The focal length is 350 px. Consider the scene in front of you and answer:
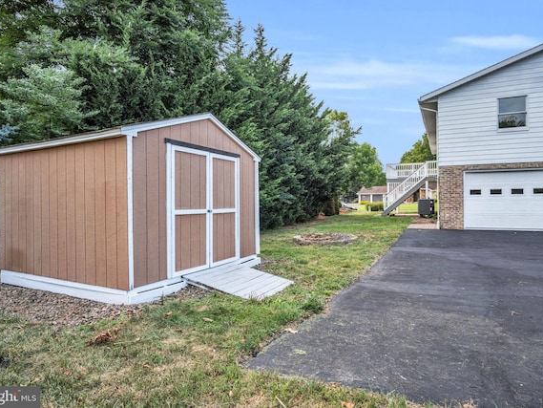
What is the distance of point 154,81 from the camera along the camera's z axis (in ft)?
29.1

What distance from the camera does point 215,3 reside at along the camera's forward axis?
37.8ft

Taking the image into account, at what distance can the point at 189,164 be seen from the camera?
5.20 metres

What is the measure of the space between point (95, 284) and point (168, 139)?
2.07 meters

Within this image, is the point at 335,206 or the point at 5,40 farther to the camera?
the point at 335,206

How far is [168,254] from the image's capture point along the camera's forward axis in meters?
4.81

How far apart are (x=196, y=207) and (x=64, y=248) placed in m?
1.82

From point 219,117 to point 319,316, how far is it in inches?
303

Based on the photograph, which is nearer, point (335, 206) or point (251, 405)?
point (251, 405)

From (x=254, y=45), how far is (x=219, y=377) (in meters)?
15.2

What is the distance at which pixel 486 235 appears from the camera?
416 inches

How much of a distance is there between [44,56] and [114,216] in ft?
20.6

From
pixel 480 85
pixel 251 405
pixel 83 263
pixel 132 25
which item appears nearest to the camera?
pixel 251 405

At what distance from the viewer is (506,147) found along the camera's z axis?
11450 millimetres

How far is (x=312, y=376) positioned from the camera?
8.18 ft

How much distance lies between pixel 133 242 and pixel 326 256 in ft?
13.9

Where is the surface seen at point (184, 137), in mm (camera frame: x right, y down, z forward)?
(-1248, -962, 5120)

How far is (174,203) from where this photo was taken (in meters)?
4.90

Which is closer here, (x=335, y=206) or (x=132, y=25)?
(x=132, y=25)

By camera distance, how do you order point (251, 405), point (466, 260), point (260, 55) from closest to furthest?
point (251, 405)
point (466, 260)
point (260, 55)

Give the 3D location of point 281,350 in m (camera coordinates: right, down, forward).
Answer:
(0.08, 1.22, 2.95)

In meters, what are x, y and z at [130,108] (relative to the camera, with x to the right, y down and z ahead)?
(-3.45, -2.33, 8.72)

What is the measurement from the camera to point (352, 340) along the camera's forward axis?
10.3 ft
